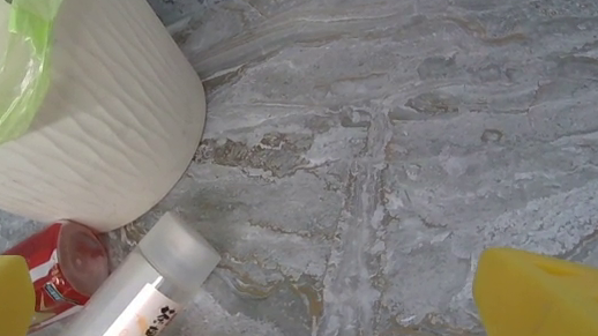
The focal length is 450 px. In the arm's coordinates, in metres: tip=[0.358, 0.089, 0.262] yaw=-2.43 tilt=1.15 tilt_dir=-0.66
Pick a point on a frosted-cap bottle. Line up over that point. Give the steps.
Frosted-cap bottle: at (137, 299)
Where the gripper would land: below the picture
Gap right in the picture: about -0.174 m
Gap up in the picture: about 0.059 m
Picture right, in the arm's axes = (cos(yaw), sin(yaw)) = (cos(-2.43), sin(-2.43)) = (-0.757, -0.653)
Picture up, in the arm's axes = (-sin(yaw), cos(yaw)) = (0.653, -0.757)
Move = gap right * picture right + gap up * picture up = -0.174 * (-0.757, -0.653) + 0.059 * (0.653, -0.757) = (0.170, 0.069) m
Goal = tip + move = (0.358, 0.089) + (0.170, 0.069) = (0.528, 0.158) m
Distance to move = sqrt(0.170^2 + 0.069^2) = 0.183 m
Lined up before moving (within 0.02 m)? 0.183 >= 0.02, so no
